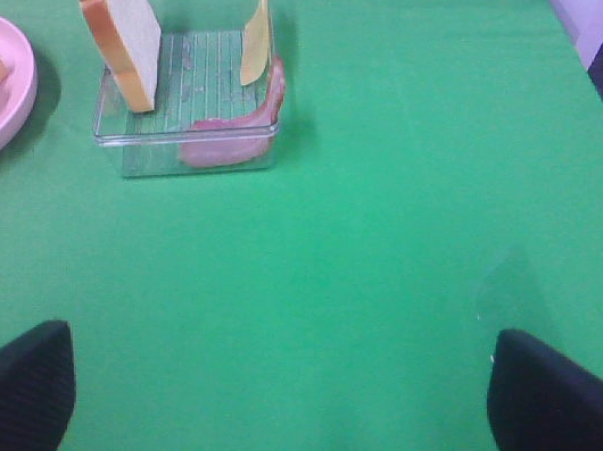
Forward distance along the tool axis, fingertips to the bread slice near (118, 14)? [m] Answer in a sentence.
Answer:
Along the gripper's pointing direction, the bread slice near (118, 14) lies ahead of the fingertips by 0.346 m.
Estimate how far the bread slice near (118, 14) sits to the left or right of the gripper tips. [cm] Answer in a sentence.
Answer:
The left/right gap between the gripper fingers and the bread slice near (118, 14) measures 11.6 cm to the left.
